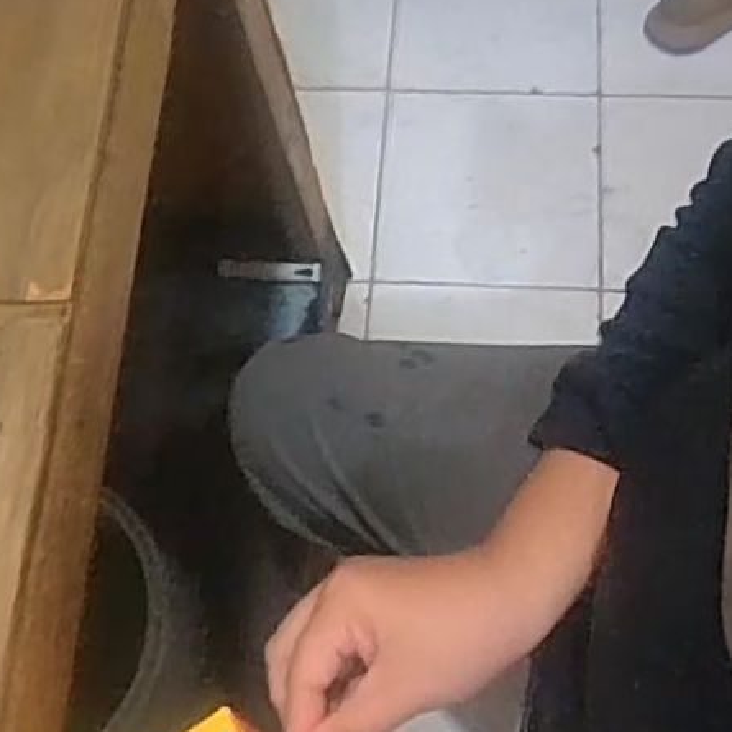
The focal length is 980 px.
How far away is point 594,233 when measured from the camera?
1284 millimetres

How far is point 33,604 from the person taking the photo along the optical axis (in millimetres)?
421

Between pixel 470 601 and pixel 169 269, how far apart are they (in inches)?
29.28

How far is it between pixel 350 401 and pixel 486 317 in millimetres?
607

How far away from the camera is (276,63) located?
833 mm

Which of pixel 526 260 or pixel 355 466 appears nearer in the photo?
pixel 355 466

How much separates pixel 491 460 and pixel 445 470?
3.3 centimetres

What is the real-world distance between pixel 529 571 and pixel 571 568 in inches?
0.70

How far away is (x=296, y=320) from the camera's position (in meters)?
1.126

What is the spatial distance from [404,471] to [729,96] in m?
0.887

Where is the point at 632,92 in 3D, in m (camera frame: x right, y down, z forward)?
(0.373, -0.382, 1.334)

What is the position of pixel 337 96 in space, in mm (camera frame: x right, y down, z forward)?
(-39, -378, 1362)

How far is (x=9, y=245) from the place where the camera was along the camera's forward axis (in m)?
0.455

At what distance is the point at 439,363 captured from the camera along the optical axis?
28.53 inches

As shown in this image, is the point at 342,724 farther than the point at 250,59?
No

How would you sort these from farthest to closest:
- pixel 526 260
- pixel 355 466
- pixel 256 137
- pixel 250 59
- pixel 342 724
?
pixel 526 260 > pixel 256 137 > pixel 250 59 > pixel 355 466 > pixel 342 724

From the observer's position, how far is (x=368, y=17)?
55.24 inches

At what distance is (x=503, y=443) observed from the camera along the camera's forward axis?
26.92 inches

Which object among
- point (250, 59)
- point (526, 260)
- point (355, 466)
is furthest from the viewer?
point (526, 260)

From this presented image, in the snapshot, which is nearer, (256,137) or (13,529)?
(13,529)

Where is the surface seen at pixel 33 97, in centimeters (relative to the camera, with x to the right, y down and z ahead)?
(-15.8, -12.8, 47.3)

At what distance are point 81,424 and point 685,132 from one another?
1.075 meters

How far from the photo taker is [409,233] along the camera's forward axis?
1.299 meters
